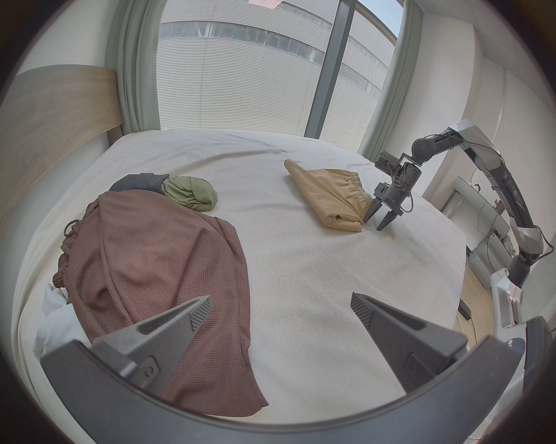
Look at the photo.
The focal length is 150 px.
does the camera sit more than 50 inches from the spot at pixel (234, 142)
no

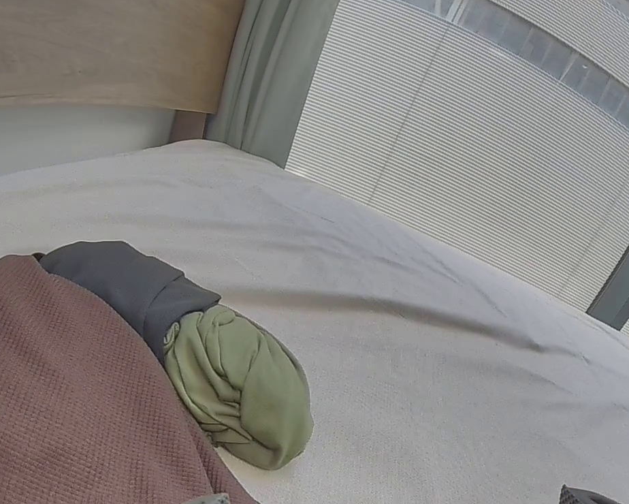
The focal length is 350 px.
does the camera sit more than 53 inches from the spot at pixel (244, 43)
no

